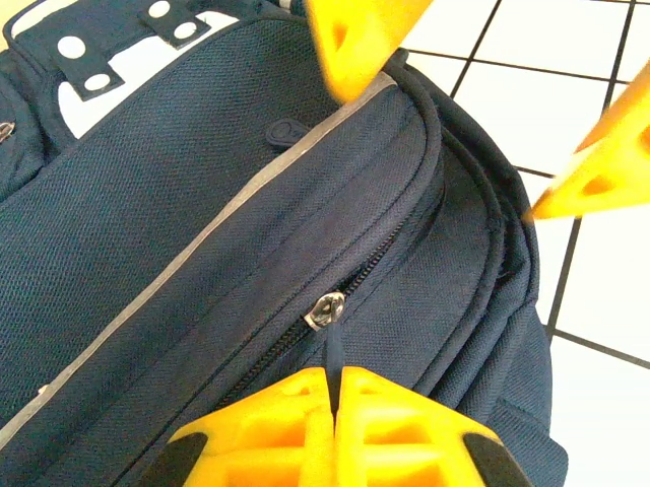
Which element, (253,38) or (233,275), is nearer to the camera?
(233,275)

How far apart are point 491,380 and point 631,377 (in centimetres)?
9.8

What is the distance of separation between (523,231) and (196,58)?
17.5 cm

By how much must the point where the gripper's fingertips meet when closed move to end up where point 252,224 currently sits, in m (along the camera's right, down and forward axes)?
(-0.027, -0.042, 0.050)

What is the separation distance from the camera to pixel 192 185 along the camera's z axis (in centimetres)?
18.7

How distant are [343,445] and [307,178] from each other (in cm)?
10.1

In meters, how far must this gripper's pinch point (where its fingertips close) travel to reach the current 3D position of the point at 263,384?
0.037

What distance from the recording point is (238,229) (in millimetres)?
143

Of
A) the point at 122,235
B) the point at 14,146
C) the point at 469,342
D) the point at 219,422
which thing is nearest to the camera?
the point at 219,422

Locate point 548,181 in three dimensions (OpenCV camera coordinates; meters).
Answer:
(0.140, -0.040, 0.247)

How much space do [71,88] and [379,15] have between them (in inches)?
8.32

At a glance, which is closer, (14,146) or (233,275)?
(233,275)

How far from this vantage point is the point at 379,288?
0.482 ft

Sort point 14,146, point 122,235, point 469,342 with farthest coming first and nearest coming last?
point 14,146, point 122,235, point 469,342

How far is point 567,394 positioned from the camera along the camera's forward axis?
0.607ft

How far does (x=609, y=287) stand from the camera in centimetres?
20.7

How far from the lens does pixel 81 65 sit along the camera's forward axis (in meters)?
0.230

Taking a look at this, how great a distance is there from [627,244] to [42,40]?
375 mm

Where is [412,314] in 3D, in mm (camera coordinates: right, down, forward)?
(32, 25, 146)

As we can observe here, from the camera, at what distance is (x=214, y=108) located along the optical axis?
0.197 m

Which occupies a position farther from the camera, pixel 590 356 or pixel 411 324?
pixel 590 356

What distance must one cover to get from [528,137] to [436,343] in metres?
0.192

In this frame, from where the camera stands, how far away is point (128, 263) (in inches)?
6.93

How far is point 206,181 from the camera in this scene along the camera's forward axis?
0.615 ft

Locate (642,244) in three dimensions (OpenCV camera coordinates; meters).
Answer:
(0.174, -0.001, 0.216)

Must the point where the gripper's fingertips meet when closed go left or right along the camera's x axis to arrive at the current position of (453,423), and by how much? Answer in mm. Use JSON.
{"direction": "right", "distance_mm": 21}

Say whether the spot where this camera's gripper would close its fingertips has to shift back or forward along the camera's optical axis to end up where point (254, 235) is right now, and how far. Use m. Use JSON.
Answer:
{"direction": "forward", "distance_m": 0.050}
